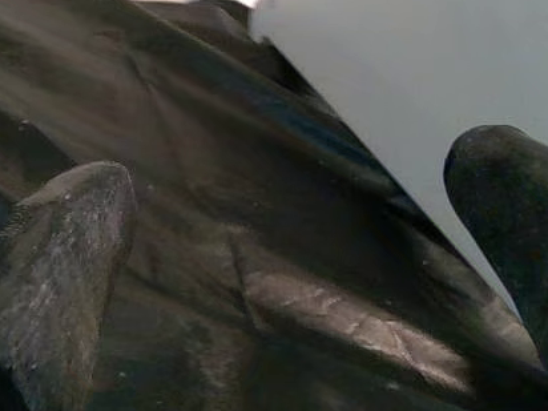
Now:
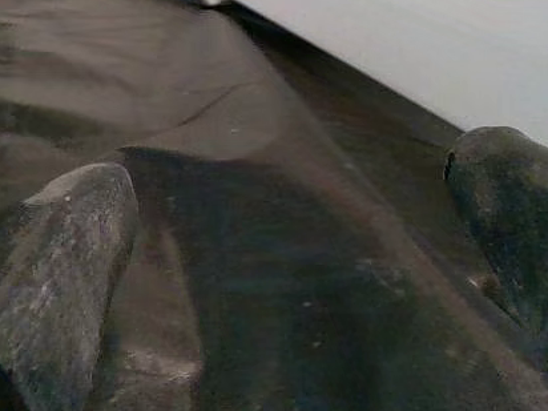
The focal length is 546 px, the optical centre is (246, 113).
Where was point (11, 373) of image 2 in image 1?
on the gripper
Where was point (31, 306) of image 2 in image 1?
on the gripper
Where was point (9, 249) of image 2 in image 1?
on the gripper
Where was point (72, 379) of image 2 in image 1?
on the gripper
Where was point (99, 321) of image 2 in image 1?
on the gripper
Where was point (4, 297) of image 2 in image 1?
on the gripper
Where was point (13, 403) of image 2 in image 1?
on the gripper
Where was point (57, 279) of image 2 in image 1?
on the gripper
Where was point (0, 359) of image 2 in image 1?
on the gripper
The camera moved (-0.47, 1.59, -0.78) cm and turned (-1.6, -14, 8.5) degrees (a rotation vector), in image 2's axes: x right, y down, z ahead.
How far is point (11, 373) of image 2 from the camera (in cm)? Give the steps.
In image 1: it moves with the camera, so can't triangulate
Depth ~ 6.1 cm
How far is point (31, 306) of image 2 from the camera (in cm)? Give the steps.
In image 1: it moves with the camera, so can't triangulate
Depth ~ 6.5 cm
